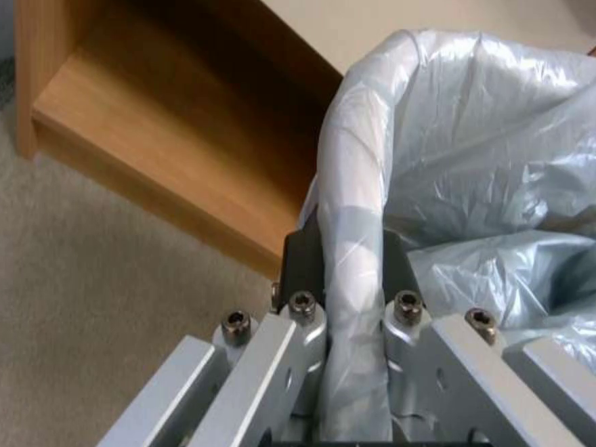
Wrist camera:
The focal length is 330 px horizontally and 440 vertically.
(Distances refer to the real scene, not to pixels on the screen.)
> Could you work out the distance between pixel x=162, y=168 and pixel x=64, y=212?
11.1 cm
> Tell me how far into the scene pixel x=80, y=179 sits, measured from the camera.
39.0 cm
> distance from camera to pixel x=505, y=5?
21.7 cm
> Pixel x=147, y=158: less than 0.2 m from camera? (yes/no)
No
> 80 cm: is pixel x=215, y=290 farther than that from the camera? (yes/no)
No
